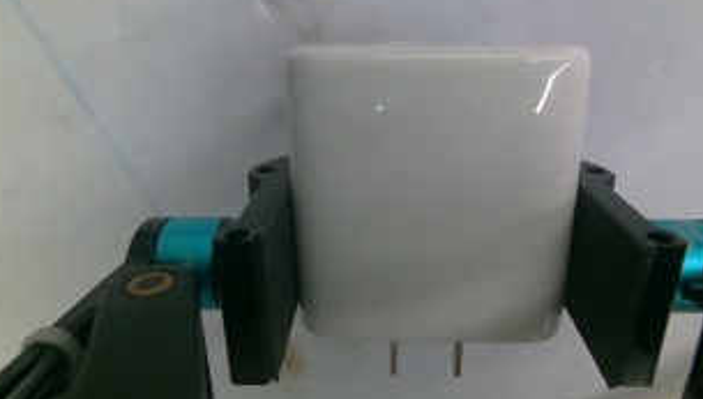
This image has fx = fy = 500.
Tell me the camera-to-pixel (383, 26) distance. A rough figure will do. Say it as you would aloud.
twelve centimetres
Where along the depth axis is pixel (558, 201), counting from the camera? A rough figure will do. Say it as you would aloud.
eight centimetres
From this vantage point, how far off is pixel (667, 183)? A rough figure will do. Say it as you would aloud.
twelve centimetres
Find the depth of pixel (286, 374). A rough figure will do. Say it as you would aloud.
fifteen centimetres
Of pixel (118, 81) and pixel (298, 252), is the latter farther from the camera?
no
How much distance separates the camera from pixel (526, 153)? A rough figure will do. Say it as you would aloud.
eight centimetres
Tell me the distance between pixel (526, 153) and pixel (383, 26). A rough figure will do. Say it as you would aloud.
five centimetres
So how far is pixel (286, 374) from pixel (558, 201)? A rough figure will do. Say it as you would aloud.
ten centimetres
